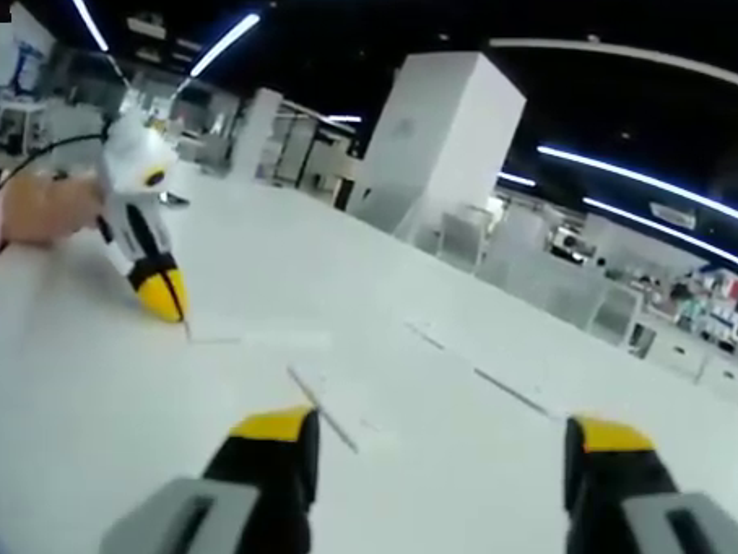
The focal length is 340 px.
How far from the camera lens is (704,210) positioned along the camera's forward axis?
9.892 ft

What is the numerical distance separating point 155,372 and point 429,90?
3542mm

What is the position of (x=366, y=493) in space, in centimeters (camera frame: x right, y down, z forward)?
(-0.8, 13.5, 18.3)

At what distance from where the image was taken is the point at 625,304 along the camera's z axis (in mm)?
1654

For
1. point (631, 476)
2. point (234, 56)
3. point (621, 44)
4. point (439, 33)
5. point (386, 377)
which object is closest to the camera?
point (631, 476)

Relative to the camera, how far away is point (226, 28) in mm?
3506

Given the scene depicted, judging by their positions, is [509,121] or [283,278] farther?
[509,121]

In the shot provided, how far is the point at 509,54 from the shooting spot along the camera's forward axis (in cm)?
268.2

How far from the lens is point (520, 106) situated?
339.1cm

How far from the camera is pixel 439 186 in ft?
10.002

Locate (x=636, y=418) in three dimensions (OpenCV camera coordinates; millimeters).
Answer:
(370, 217, 348)

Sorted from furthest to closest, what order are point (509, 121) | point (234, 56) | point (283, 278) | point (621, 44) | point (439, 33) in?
point (234, 56) → point (509, 121) → point (439, 33) → point (621, 44) → point (283, 278)

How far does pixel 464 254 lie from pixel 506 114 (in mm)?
1942

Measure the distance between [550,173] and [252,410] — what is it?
5247mm

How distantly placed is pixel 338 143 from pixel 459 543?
5471mm

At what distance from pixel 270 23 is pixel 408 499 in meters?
4.734

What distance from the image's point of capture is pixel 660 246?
12.710 ft

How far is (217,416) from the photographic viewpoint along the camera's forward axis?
0.673 feet

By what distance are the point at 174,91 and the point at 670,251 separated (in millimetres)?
8909

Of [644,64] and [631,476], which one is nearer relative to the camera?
[631,476]

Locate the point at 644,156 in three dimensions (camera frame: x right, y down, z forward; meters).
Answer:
(3.405, -1.518, 3.050)

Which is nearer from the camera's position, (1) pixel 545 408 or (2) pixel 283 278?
(1) pixel 545 408

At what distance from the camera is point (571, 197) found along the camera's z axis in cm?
436.3
